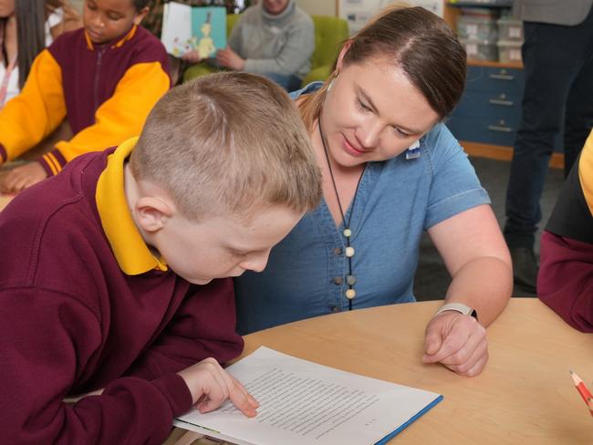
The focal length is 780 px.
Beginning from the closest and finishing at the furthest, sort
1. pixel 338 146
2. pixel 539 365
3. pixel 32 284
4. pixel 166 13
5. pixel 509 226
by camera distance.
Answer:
pixel 32 284, pixel 539 365, pixel 338 146, pixel 509 226, pixel 166 13

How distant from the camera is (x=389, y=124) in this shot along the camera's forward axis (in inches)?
51.5

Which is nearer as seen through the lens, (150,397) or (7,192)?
(150,397)

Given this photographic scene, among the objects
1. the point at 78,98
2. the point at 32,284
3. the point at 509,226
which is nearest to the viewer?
the point at 32,284

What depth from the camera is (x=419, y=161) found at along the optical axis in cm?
149

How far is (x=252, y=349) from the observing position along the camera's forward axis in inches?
46.8

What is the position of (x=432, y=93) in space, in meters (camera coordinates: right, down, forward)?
(0.23, -0.21, 1.28)

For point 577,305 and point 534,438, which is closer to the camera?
point 534,438

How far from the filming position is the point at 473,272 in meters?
1.38

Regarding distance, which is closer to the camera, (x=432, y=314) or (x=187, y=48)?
(x=432, y=314)

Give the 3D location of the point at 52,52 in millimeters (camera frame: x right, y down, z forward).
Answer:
(-742, -517, 2361)

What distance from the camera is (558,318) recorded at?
4.28ft

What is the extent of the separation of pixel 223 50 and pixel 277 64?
333 millimetres

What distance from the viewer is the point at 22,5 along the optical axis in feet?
8.60

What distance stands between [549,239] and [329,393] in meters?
0.58

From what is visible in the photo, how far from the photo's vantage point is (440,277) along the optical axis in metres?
3.22

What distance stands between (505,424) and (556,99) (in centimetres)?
232

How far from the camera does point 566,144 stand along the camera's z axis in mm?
3598

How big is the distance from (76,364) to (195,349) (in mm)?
256

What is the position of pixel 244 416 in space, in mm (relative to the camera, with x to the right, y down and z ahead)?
(-66, 250, 1002)

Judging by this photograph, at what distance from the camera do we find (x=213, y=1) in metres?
4.77

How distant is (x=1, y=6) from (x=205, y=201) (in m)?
2.03

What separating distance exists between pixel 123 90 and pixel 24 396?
62.5 inches
